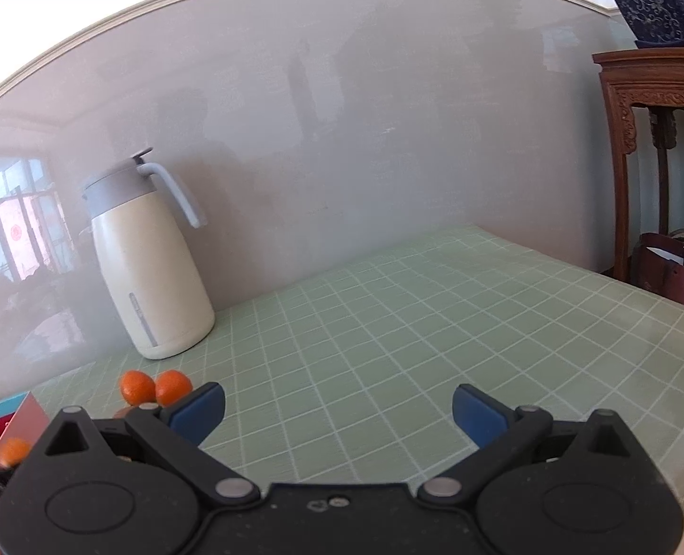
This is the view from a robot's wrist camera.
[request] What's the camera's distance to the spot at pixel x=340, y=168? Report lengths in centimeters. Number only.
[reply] 54.8
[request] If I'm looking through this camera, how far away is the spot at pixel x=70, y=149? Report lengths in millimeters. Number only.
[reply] 414
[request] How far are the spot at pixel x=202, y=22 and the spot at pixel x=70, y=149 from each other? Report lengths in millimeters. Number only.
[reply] 289
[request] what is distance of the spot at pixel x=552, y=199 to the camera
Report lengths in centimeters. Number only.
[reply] 68.1
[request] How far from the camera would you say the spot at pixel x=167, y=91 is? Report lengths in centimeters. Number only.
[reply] 44.1
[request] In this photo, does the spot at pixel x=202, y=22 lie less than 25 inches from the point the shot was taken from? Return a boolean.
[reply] True
